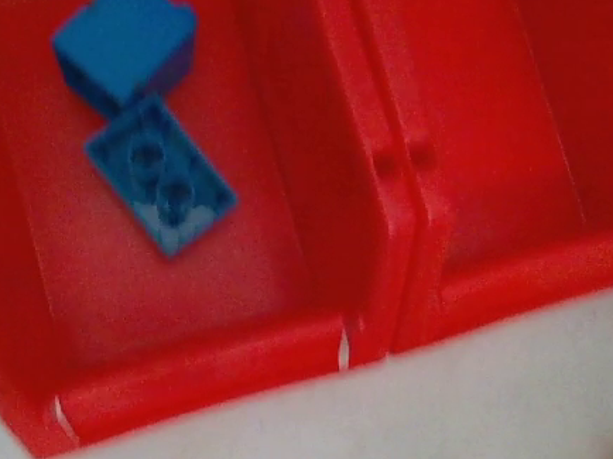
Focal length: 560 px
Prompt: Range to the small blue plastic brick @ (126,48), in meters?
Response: 0.183 meters

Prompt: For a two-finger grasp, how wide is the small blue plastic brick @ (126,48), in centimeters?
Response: 4.5 centimeters

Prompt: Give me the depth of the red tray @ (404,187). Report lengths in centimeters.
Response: 14.5 centimeters

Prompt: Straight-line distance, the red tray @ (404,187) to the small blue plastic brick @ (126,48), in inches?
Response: 4.1 inches

